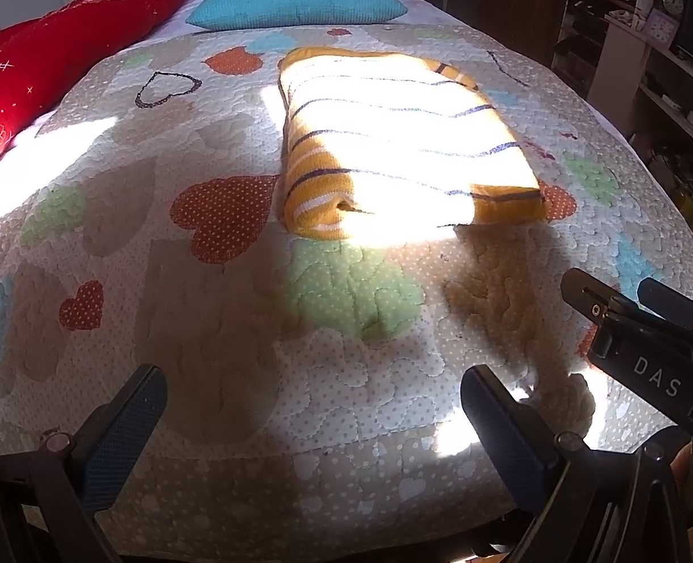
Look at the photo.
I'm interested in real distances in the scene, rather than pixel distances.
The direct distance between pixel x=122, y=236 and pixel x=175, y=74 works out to 36 cm.
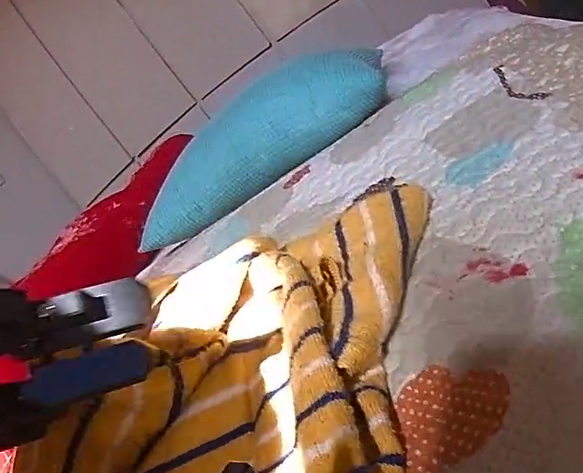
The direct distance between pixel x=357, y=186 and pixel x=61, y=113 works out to 235 cm.
